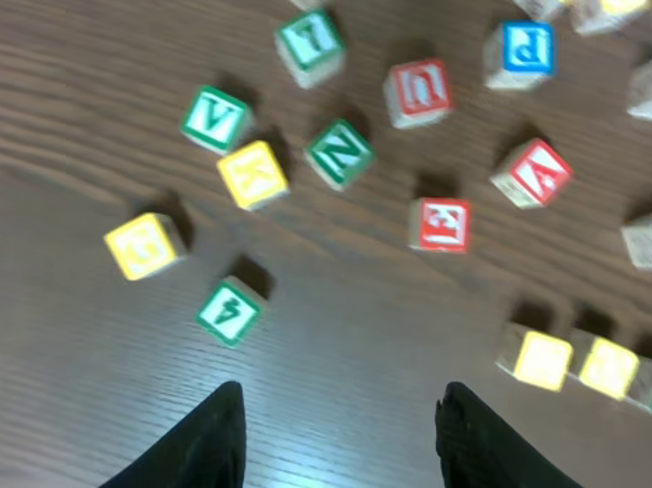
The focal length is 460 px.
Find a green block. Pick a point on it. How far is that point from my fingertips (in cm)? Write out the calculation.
Where the fingertips would meet: pixel (333, 408), depth ≈ 9.5 cm
Green block: pixel (340, 154), depth ≈ 26.5 cm
Forward = object depth - fingertip depth = 26.5 - 9.5 = 17.0 cm
Right of the fingertips ≈ 0.2 cm
Down from the fingertips ≈ -8.7 cm
Total distance = √(forward² + right² + down²) = √(17.0² + 0.2² + (-8.7)²) = 19.1 cm
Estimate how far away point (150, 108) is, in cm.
28.8
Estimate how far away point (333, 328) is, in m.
0.297
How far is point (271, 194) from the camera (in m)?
0.263
